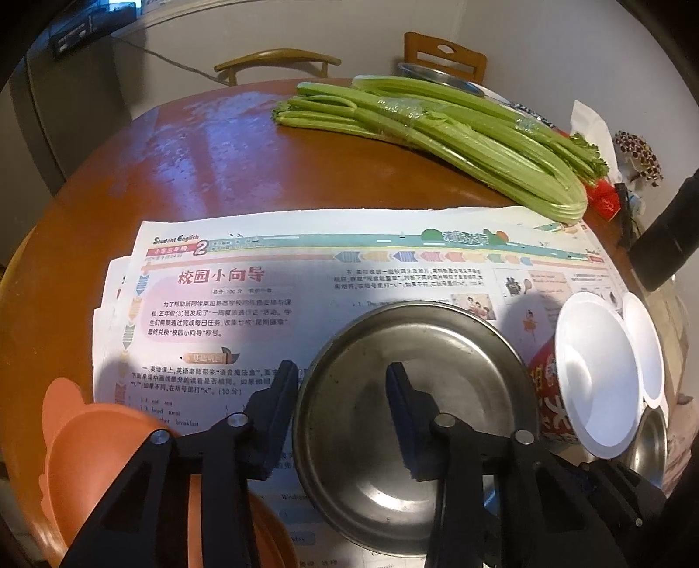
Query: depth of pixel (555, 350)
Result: 10.5 centimetres or so.
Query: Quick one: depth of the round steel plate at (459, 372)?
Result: Estimated at 14.1 centimetres.
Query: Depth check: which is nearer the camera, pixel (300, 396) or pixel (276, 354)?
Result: Pixel (300, 396), it seems.
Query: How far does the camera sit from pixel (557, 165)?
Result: The camera is 20.9 centimetres from pixel (557, 165).
